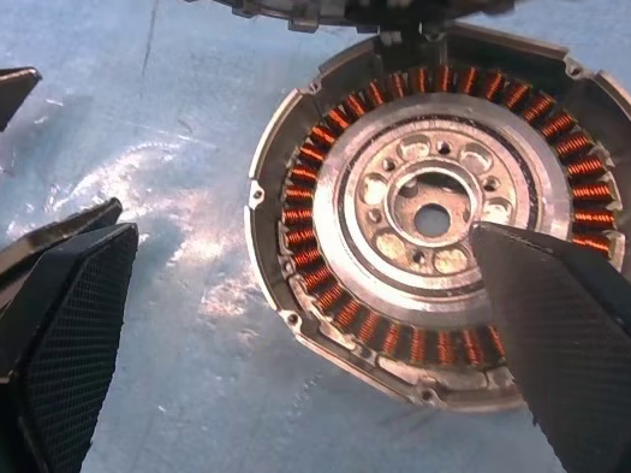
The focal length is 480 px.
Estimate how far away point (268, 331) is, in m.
0.161
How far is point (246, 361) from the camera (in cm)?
16.0
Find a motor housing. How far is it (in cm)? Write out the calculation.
Location: (429, 220)
Edge pixels: (348, 369), (543, 44)
Size in the image = √((543 − 348)² + (369 − 44)²) = 379 px
Real size ≈ 9.5 cm
Depth = focal length × real size / size in the image = 480 × 9.5 / 379 = 12.0 cm
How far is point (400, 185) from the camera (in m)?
0.134
